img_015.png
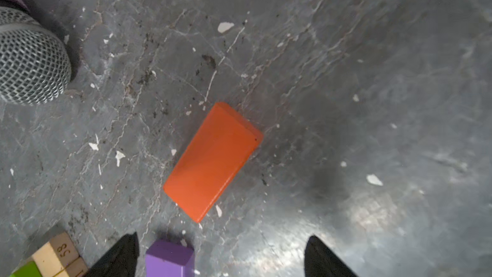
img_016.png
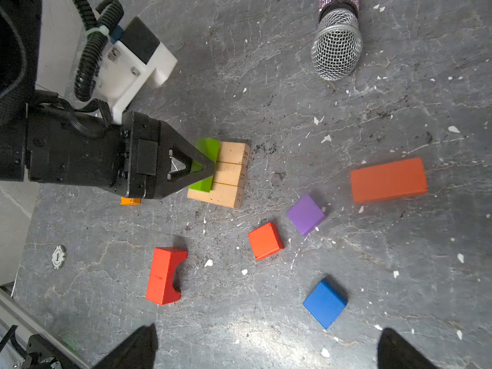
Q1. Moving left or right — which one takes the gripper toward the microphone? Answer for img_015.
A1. left

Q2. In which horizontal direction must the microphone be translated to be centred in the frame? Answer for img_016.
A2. left

